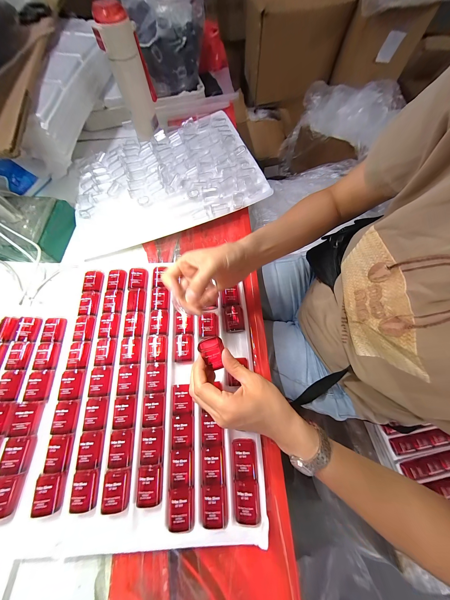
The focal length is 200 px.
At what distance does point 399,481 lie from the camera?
0.681ft

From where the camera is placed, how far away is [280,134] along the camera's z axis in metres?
1.006

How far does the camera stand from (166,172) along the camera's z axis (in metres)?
0.438

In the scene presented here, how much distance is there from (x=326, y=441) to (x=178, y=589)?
0.830ft

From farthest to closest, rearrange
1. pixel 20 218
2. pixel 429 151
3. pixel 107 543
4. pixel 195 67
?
pixel 195 67
pixel 20 218
pixel 107 543
pixel 429 151

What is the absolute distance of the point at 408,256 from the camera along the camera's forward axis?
0.200 metres

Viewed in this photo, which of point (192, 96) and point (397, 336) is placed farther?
point (192, 96)

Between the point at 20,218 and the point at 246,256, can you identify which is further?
the point at 20,218

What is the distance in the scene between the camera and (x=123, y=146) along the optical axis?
0.477 m

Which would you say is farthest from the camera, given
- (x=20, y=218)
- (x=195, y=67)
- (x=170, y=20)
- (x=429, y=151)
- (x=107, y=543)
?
(x=195, y=67)

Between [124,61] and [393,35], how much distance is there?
1.363 meters

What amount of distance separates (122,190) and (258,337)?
1.386 ft

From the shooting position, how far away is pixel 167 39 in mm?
475

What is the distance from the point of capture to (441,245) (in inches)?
6.77

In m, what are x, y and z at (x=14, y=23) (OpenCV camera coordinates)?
(-0.461, -0.607, 0.433)

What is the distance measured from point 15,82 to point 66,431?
68.6cm

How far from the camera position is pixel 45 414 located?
28.6 cm

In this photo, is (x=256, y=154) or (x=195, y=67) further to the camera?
(x=256, y=154)

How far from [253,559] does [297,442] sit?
0.182m

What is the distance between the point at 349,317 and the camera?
27.1 centimetres

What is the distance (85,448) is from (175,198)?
451 millimetres

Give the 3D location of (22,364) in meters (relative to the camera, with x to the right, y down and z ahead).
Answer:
(-0.319, 0.101, 0.310)

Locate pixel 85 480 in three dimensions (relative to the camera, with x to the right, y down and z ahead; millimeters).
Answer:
(-178, 230, 252)
